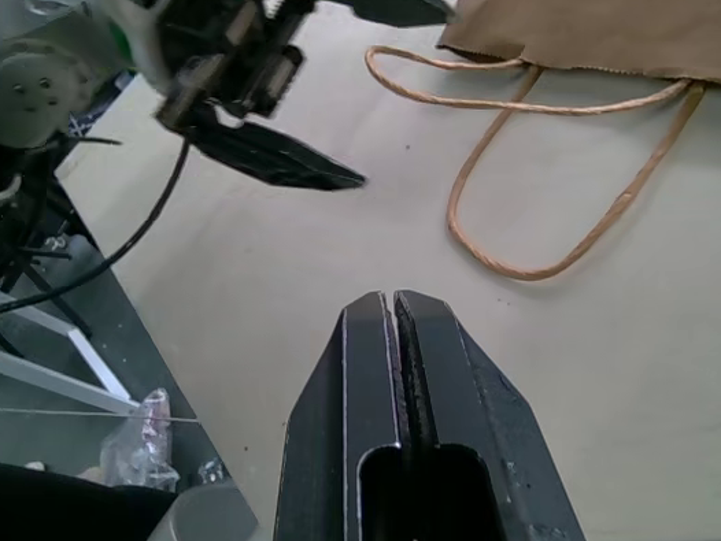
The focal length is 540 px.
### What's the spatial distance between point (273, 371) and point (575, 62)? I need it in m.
0.186 m

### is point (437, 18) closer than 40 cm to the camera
yes

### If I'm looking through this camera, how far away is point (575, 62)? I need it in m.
0.227 m

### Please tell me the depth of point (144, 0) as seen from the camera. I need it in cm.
21.0 cm

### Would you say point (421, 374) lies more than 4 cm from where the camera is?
yes

